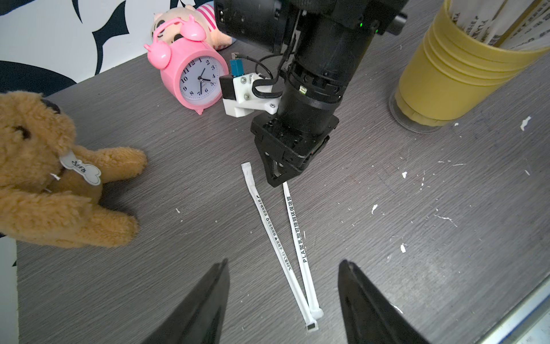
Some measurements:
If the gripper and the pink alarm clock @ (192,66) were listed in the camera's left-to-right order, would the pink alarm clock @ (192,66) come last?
No.
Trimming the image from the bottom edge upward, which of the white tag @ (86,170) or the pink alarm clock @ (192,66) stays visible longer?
The pink alarm clock.
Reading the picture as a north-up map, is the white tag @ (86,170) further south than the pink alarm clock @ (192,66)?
Yes.
